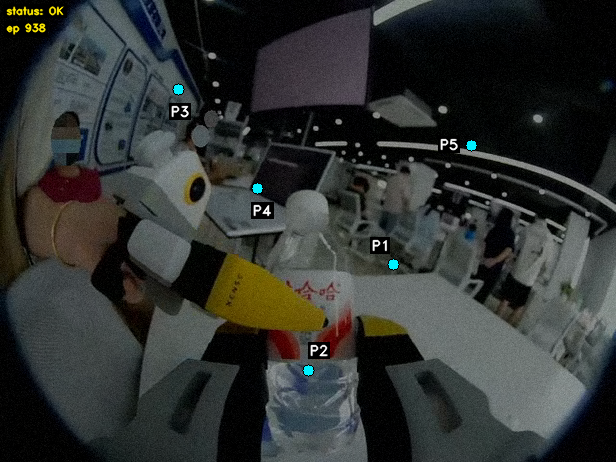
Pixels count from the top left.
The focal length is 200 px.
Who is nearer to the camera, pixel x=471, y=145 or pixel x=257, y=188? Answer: Pixel x=257, y=188.
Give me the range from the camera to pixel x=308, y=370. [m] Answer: 0.08 metres.
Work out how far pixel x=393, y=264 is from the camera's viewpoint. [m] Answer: 2.79 metres.
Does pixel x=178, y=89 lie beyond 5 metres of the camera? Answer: No.
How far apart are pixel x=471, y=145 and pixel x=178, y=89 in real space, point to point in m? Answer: 5.57 metres.
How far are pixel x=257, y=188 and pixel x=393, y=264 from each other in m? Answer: 2.55 metres.
